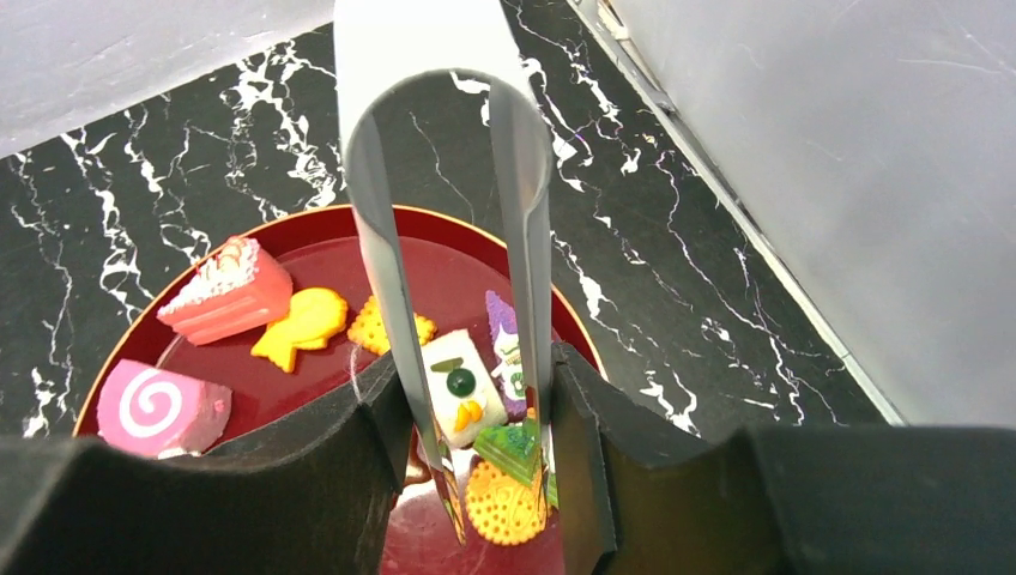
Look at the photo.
Question: How wide is the yellow cracker at (x=506, y=512), for grasping purposes in centimeters?
Answer: 4

Question: At what distance from the camera does the yellow cracker at (x=506, y=512) appear in centimeters?
Answer: 28

Question: what is distance of the pink cake slice at (x=163, y=410) to the camera
Report lengths in centimeters.
Answer: 28

